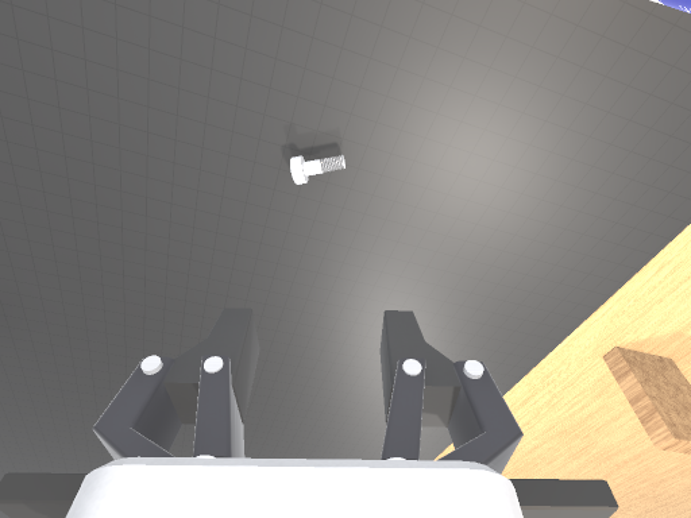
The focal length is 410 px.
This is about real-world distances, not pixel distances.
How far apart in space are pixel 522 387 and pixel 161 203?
1.77 m

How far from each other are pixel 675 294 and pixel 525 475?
145.8 centimetres

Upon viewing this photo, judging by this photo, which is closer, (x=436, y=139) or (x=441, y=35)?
(x=441, y=35)

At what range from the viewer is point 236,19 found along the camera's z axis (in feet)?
0.61

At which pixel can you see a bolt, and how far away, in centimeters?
[313, 166], 22.5 centimeters

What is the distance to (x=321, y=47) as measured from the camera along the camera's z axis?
196 mm

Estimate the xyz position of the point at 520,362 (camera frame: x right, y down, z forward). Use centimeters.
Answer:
(15.7, 9.3, 36.9)

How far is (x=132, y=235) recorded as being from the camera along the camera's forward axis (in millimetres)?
267

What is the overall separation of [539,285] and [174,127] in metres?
0.27

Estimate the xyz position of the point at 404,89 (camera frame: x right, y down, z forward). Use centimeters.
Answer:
(3.0, -8.7, 20.9)

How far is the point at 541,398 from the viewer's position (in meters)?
1.75

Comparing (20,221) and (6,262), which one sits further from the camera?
(6,262)

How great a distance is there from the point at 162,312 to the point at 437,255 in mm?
213

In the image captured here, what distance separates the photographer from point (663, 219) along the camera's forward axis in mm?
266

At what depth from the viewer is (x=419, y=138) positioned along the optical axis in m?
0.23

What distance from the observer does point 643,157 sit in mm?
236

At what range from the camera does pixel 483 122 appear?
22.1 centimetres

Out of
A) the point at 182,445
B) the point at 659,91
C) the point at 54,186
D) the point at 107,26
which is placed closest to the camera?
the point at 107,26
